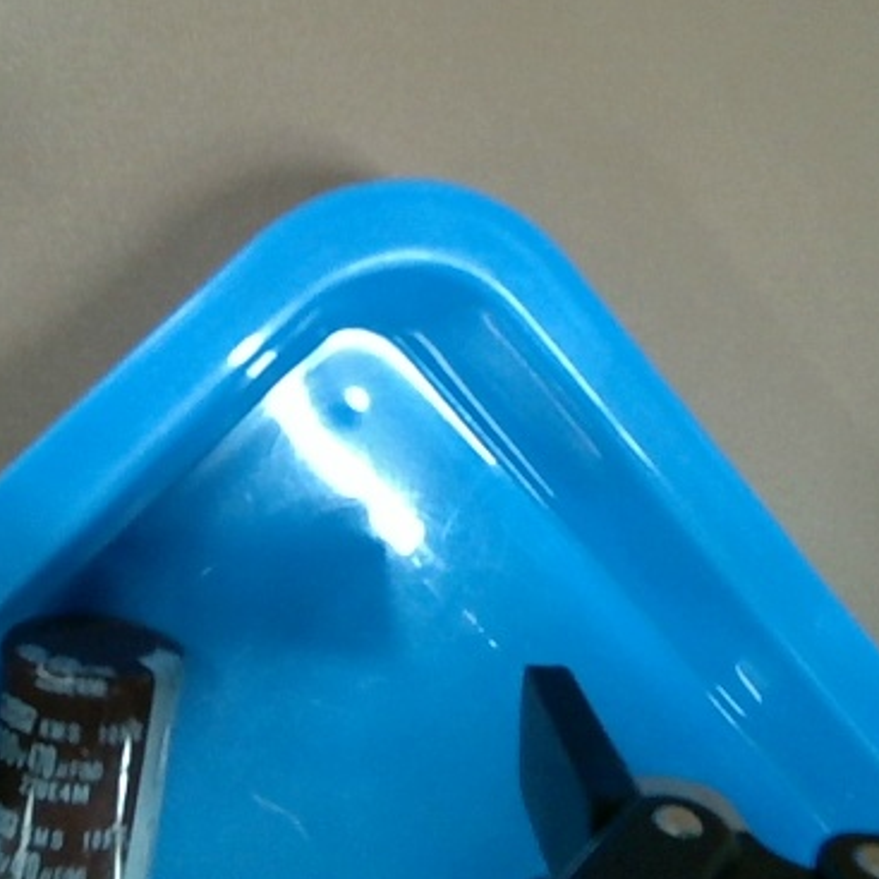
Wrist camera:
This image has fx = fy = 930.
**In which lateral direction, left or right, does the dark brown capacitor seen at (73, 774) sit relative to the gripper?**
left

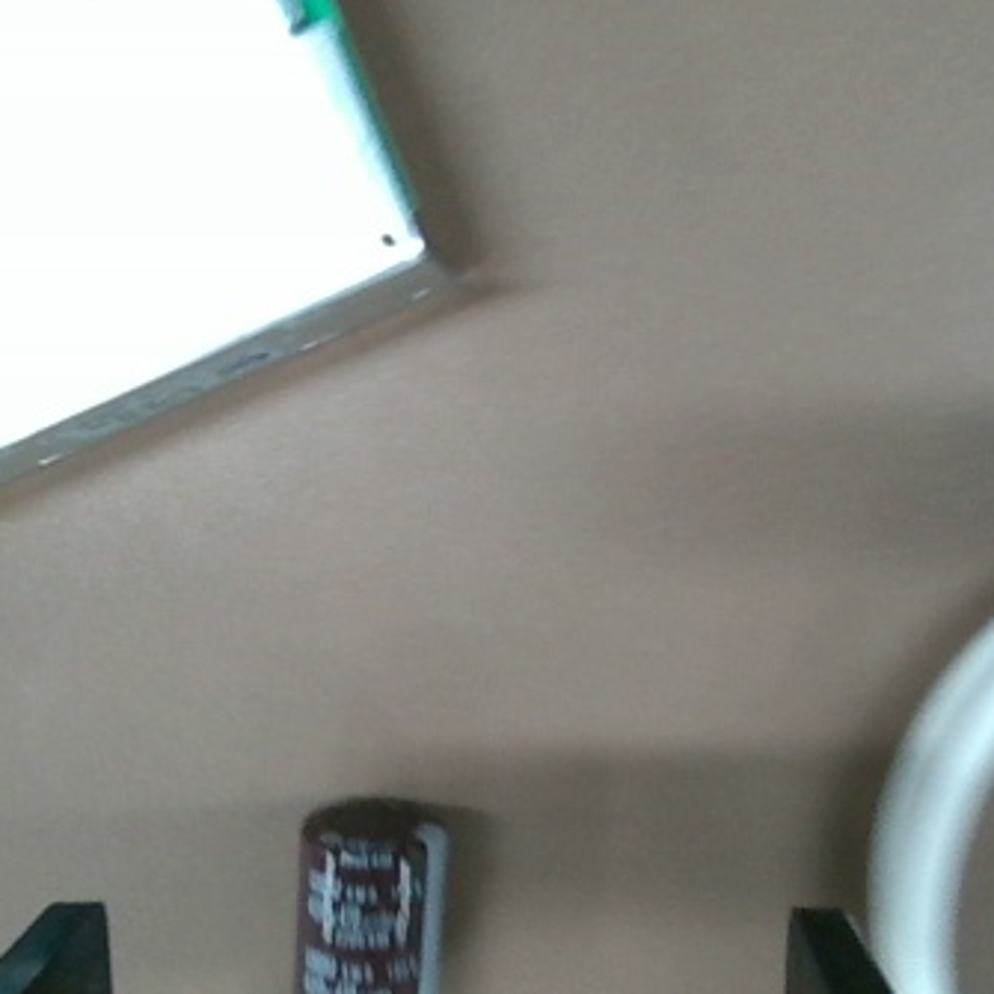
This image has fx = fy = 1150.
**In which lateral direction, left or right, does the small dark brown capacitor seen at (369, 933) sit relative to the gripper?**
left

